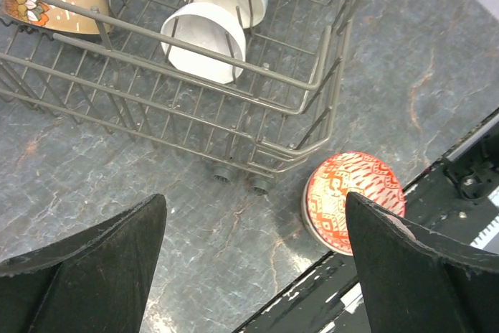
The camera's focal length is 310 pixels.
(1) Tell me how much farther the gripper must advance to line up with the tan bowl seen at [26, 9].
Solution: 0.259 m
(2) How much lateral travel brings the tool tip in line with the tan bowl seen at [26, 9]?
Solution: Left 0.247 m
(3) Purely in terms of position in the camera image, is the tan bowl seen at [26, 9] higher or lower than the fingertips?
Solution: Higher
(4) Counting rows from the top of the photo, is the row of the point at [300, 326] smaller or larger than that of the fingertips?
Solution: Larger
